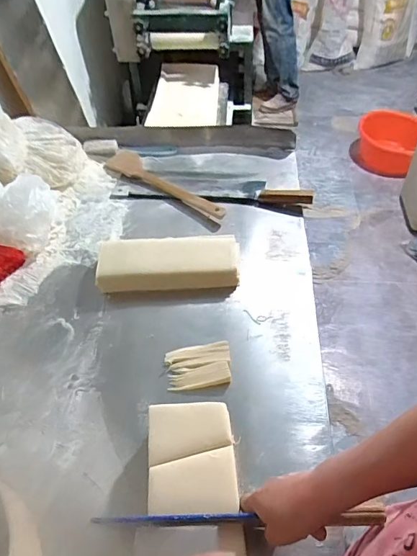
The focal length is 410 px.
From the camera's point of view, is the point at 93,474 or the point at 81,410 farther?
the point at 81,410

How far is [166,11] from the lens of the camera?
2035 millimetres

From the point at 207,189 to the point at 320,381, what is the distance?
57.3 centimetres

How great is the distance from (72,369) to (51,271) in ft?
0.832

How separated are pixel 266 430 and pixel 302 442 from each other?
2.27 inches

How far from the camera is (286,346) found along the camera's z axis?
2.304 ft

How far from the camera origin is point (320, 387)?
633mm

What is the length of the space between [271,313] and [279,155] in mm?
593

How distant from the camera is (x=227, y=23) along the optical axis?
2.216 meters

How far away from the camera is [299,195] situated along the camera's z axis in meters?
1.035

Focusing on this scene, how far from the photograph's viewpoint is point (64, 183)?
108.3 centimetres

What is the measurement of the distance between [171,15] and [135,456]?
195.5cm

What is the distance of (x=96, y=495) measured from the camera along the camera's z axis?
520 mm

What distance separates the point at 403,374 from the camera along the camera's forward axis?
5.449ft

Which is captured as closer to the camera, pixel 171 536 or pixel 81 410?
pixel 171 536

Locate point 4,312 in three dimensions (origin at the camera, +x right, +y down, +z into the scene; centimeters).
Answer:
(-37.6, 8.1, 80.3)

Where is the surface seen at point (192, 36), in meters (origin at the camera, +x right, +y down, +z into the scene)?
(-0.049, -0.974, 2.117)

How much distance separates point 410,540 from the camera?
229 mm

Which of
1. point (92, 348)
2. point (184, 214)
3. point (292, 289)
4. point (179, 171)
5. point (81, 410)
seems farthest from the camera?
point (179, 171)

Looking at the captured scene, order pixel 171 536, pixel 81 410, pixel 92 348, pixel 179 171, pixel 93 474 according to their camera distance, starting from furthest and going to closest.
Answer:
pixel 179 171 > pixel 92 348 > pixel 81 410 > pixel 93 474 > pixel 171 536

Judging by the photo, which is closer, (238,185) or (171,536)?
(171,536)

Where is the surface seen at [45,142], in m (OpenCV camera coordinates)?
(-0.382, -0.288, 1.128)

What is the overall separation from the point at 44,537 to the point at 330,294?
1805mm
